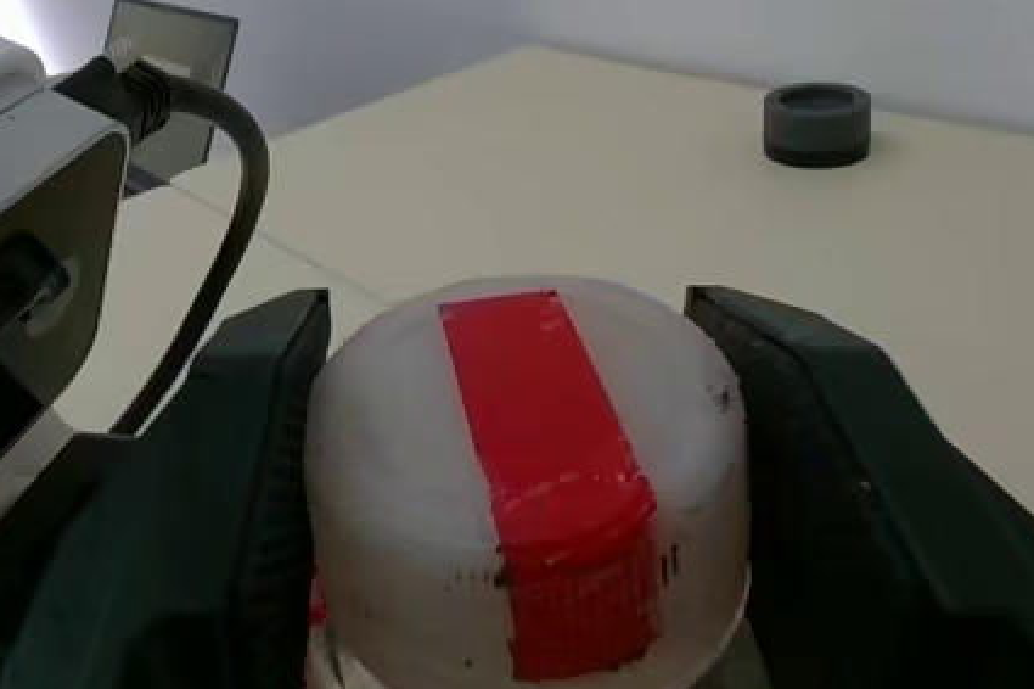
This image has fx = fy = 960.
camera-to-black round cap distance:
22.0 inches
the black round cap width, estimated:
2.3 inches
the red label longest visible dimension:
1.2 inches
the red label grip opening:
0.4 inches
